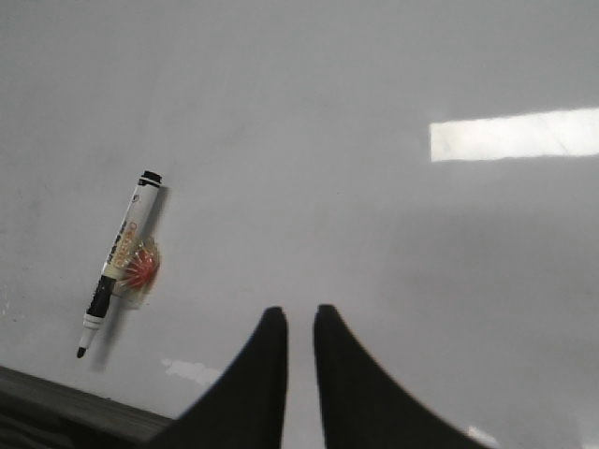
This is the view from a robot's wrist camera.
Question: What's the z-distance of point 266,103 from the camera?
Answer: 34.8 centimetres

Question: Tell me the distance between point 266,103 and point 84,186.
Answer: 18.4 centimetres

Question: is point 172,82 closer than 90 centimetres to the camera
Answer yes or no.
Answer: yes

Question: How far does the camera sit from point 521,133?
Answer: 26.8 centimetres

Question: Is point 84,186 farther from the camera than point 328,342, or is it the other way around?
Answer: point 84,186

